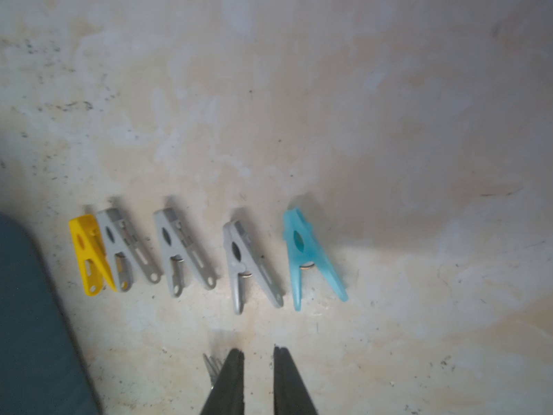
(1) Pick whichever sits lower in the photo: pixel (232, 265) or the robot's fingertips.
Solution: The robot's fingertips are lower in the photo.
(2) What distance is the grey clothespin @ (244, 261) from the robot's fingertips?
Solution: The grey clothespin @ (244, 261) is 4.8 centimetres away.
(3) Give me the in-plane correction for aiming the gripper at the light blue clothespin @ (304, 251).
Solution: 2.3 centimetres right and 1.7 centimetres up, then it's aligned.
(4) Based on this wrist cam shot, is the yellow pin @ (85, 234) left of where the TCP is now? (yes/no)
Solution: yes
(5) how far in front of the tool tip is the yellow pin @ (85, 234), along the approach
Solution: 7.0 centimetres along the approach axis.
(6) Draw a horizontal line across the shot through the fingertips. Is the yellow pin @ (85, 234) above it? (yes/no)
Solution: Yes.
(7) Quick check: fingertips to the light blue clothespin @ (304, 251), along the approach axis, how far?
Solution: Estimated 4.0 centimetres.
